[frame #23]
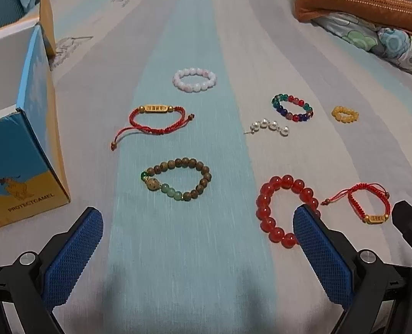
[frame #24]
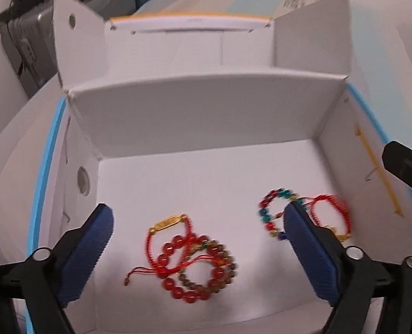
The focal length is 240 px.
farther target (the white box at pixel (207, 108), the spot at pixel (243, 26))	the spot at pixel (243, 26)
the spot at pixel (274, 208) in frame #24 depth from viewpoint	28 centimetres
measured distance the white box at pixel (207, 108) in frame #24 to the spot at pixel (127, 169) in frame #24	13 centimetres
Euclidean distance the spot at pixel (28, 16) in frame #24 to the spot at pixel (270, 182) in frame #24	67 centimetres
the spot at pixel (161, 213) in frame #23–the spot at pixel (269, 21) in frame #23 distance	76 centimetres
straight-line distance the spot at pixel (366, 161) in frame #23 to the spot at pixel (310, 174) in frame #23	11 centimetres
